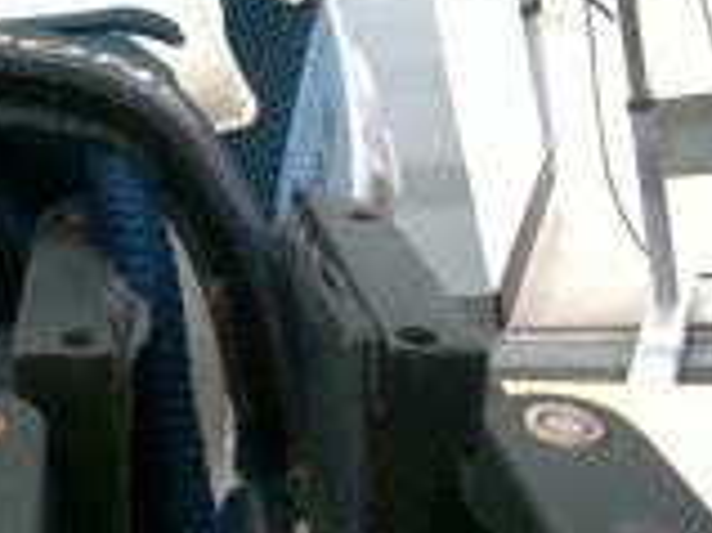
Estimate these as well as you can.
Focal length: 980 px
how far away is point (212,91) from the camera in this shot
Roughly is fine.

12cm

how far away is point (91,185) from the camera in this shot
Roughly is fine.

9cm

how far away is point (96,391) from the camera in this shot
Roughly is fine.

7cm

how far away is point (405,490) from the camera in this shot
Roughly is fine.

8cm

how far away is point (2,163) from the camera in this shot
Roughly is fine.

11cm

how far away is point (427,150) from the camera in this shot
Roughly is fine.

182cm

